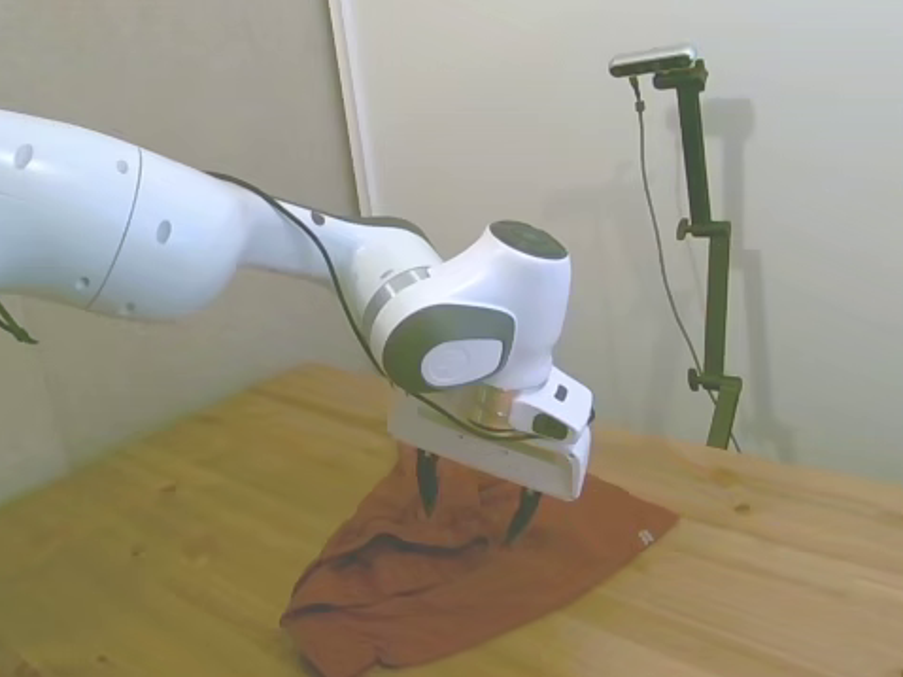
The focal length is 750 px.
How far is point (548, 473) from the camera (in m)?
0.70
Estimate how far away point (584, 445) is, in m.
0.67
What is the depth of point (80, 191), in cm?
42.2
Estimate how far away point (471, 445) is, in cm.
71.9
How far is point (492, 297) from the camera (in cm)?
59.2
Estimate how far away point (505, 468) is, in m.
0.71
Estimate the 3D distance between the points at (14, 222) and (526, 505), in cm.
52.6
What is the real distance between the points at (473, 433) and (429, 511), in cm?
12.9
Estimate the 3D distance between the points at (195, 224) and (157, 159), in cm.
4.8
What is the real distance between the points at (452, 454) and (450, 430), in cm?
2.9
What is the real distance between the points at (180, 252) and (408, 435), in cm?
36.5
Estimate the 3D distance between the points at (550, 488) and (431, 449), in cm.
12.1
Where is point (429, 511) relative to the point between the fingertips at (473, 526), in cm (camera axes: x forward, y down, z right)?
-0.1, -1.6, -4.6
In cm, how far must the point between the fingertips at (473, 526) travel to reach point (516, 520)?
6.1
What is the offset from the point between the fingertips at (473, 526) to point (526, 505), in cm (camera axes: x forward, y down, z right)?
-5.5, -3.8, 4.8
